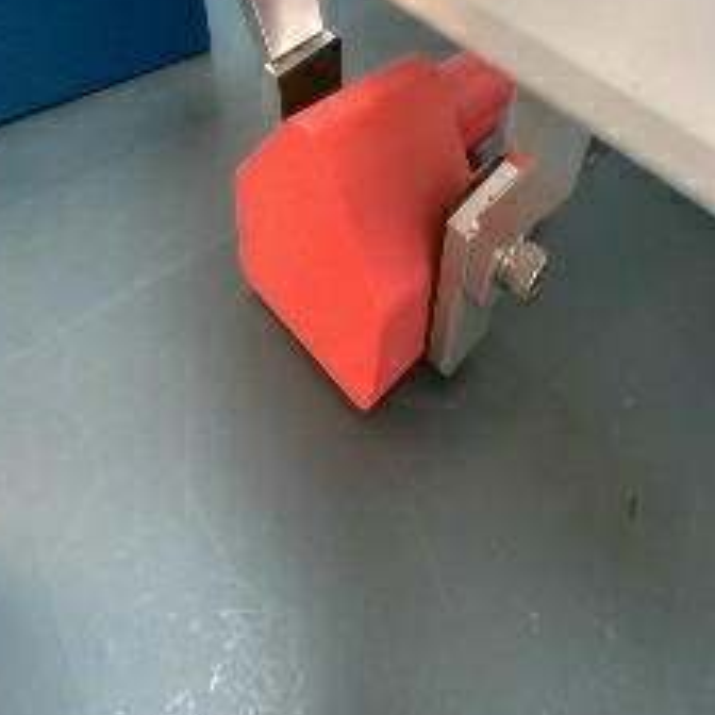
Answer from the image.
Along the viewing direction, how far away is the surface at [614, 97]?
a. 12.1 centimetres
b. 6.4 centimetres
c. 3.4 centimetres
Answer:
b
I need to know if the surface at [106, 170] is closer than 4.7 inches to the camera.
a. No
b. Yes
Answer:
a
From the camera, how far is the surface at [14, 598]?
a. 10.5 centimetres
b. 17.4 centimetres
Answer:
a
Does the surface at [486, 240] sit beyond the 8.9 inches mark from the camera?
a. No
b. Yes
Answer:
a
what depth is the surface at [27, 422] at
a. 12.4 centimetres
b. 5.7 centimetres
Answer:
a
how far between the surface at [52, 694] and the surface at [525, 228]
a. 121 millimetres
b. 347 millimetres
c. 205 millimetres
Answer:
a
